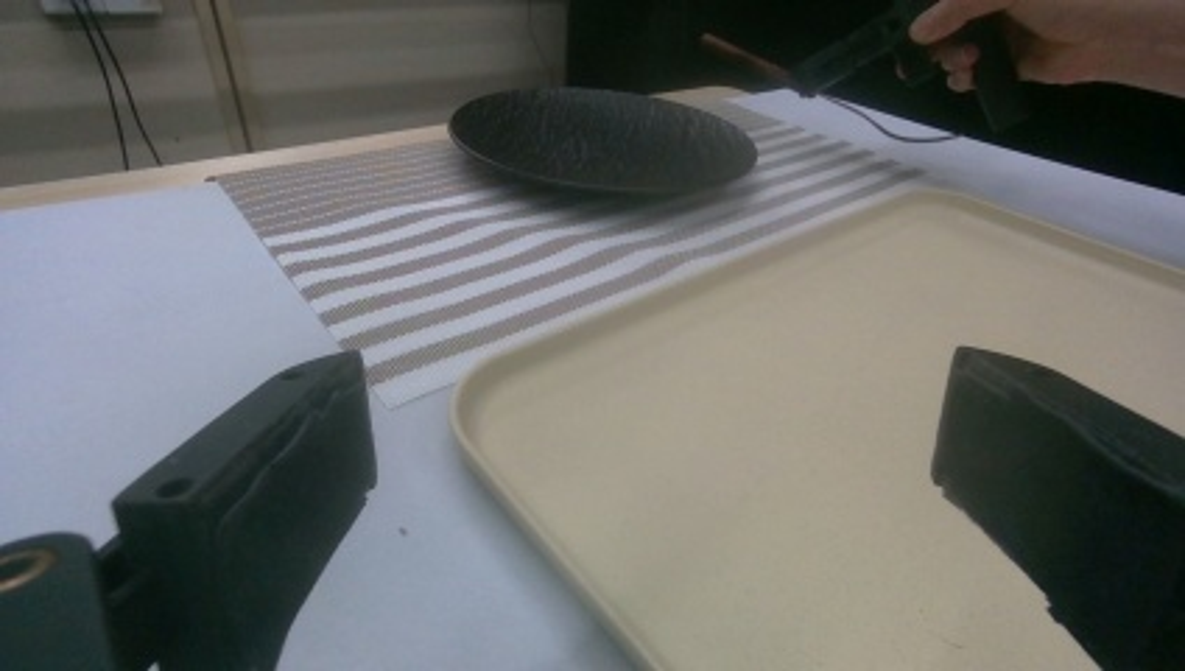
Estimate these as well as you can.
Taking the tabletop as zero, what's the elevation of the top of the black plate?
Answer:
2.0 cm
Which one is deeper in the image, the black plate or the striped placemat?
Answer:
The black plate
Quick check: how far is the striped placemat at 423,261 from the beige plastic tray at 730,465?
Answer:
18.2 cm
